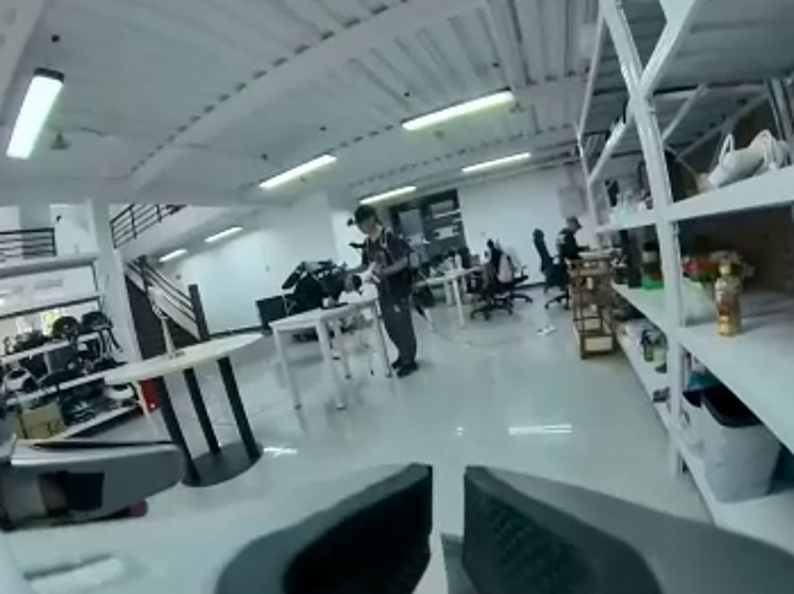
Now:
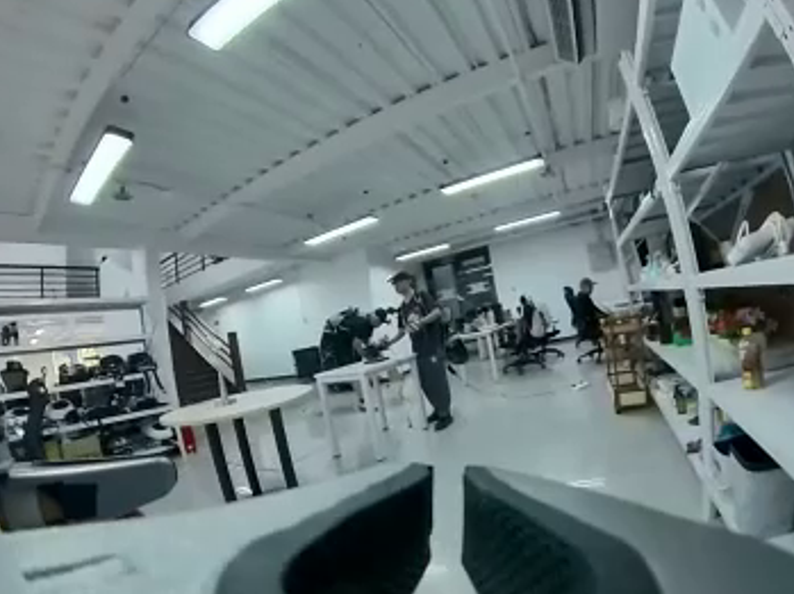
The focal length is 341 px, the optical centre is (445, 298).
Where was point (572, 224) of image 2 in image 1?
[543, 167]
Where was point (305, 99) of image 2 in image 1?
[249, 25]
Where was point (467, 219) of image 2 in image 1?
[434, 160]
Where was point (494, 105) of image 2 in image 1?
[458, 30]
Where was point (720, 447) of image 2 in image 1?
[690, 396]
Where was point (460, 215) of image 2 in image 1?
[426, 155]
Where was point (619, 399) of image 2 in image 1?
[585, 344]
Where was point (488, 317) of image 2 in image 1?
[454, 262]
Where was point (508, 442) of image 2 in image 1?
[470, 387]
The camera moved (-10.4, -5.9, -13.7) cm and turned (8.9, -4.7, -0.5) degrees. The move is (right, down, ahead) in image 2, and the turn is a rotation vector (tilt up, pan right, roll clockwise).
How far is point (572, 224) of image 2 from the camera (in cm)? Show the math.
In image 1: (543, 167)
Lens distortion: small
Corrected for the turn = (543, 167) rotated by (-8.9, 4.7, 0.5) degrees = (570, 223)
Shift in x = 570 - 572 = -2 px, too small to triangulate
Estimated depth ~ 502.2 cm
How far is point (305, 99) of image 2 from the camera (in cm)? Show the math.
In image 1: (249, 25)
Lens distortion: too large to triangulate
Estimated depth ~ 235.6 cm
